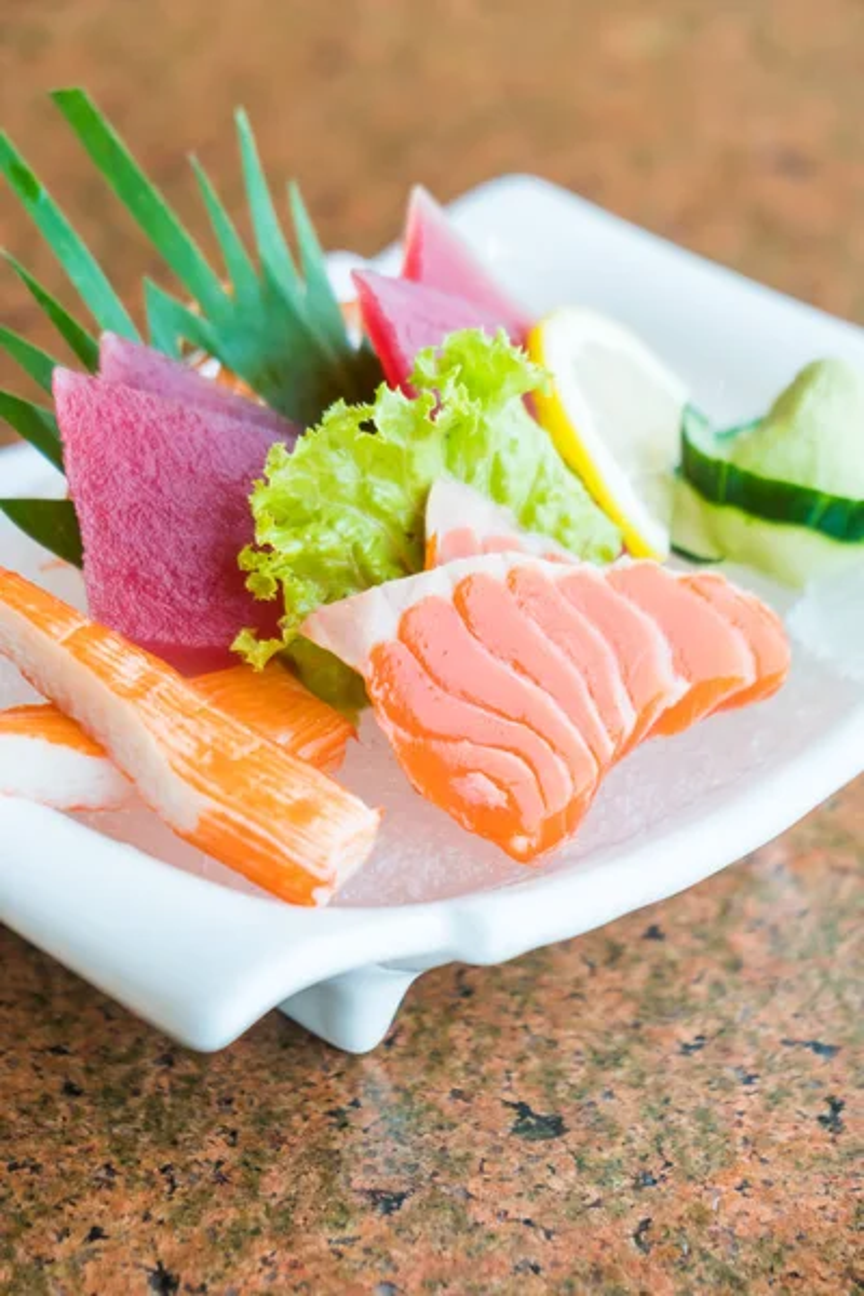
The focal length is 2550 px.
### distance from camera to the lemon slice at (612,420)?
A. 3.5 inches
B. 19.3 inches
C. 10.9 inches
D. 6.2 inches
B

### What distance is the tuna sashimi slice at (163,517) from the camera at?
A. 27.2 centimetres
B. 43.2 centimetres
B

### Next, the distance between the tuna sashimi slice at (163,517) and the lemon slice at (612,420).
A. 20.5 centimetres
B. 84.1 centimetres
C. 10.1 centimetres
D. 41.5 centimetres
C

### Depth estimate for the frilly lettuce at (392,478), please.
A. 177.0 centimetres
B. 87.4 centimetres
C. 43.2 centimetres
C

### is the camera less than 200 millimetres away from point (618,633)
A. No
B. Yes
A

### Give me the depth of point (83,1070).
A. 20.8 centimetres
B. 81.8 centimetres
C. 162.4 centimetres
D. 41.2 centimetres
D

